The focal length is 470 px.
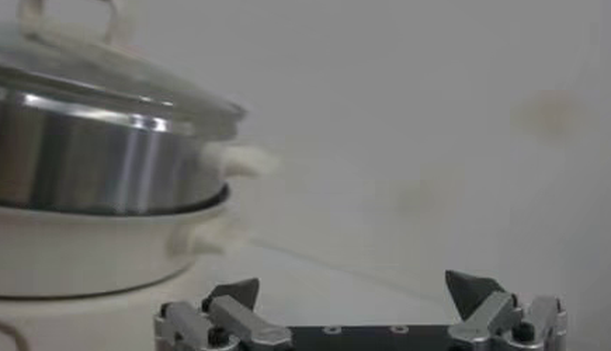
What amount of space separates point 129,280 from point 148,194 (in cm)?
6.1

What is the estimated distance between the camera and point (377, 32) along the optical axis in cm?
68.8

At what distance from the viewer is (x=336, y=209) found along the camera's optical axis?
2.364ft

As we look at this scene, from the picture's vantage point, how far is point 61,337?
301mm

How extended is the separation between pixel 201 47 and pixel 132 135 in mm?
475

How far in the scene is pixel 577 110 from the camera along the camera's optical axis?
65.8 centimetres

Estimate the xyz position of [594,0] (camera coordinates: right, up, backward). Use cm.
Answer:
(41.7, 25.2, -64.0)

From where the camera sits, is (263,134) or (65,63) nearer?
(65,63)

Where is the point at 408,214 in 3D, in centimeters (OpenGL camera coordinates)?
(15.8, -5.9, -70.6)

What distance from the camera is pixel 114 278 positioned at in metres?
0.31

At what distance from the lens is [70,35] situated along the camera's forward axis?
14.86 inches

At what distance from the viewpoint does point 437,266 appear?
0.71m

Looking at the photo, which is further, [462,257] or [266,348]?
[462,257]

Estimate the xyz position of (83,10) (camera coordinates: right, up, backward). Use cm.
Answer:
(-34.4, 25.7, -74.4)

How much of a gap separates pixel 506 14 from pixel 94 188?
61.3 centimetres

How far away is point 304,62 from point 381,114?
141 mm

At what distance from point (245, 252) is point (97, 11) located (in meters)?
0.44

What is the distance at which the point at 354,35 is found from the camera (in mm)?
693

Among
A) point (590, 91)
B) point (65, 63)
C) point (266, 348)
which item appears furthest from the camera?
point (590, 91)

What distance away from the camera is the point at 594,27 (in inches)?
25.32

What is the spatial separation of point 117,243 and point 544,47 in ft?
2.07

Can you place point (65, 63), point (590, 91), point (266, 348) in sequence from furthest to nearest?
1. point (590, 91)
2. point (65, 63)
3. point (266, 348)
